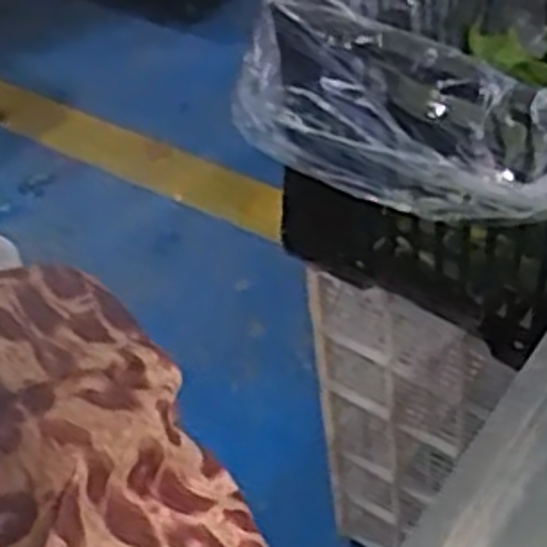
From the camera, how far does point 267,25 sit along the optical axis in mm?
875

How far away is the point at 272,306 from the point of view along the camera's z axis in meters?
1.798

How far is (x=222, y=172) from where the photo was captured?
81.67 inches

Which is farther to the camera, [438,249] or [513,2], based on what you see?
[513,2]

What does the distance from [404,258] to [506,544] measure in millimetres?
471

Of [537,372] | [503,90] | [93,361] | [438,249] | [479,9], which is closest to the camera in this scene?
[93,361]

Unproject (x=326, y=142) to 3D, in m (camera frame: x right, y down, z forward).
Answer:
(0.041, -0.102, 0.791)

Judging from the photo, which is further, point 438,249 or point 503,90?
point 438,249

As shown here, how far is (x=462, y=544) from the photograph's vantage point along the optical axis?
1.615 ft

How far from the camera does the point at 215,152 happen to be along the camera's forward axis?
96.70 inches

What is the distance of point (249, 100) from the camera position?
886 millimetres

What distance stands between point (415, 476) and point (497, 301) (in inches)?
16.49

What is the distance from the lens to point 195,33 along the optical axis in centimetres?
238.3

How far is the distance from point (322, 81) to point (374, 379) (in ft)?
1.557

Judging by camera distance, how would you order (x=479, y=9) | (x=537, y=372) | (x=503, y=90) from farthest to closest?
(x=479, y=9) > (x=503, y=90) > (x=537, y=372)

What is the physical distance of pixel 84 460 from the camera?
31.0 cm

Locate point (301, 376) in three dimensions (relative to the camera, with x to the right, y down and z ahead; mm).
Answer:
(49, 178, 1775)

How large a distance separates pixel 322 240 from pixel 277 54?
0.216 m

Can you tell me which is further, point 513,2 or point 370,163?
point 513,2

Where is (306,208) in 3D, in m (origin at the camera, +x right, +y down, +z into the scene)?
(0.032, -0.063, 0.987)

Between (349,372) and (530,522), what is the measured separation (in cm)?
68.6

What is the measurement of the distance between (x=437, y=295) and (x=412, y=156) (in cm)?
24.3

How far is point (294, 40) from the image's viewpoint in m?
0.813
